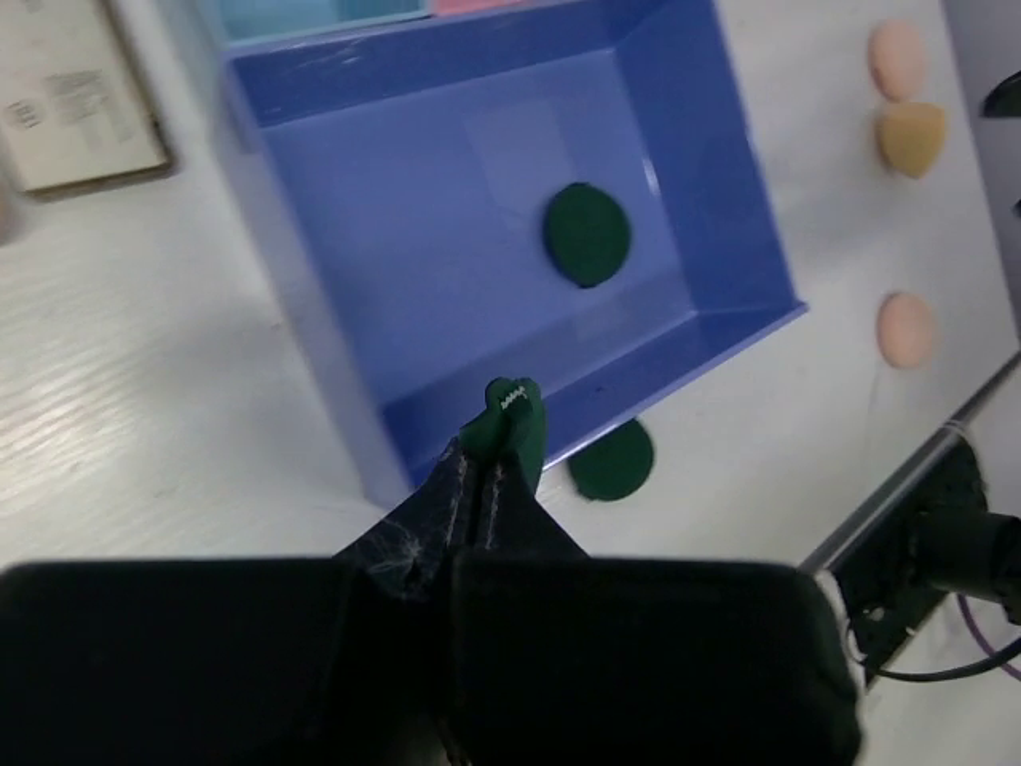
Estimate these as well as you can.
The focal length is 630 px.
### Is the width of the dark green disc seen at (586, 230) under 31 millimetres? Answer yes or no.
no

### Which way across the photo must the dark green disc seen at (586, 230) be dragged so that it reaches the peach egg-shaped sponge seen at (905, 327)? Answer right or left.
right

### Relative to where the peach egg-shaped sponge seen at (905, 327) is, is the dark green disc seen at (586, 230) farther from the lens or closer to it?
closer

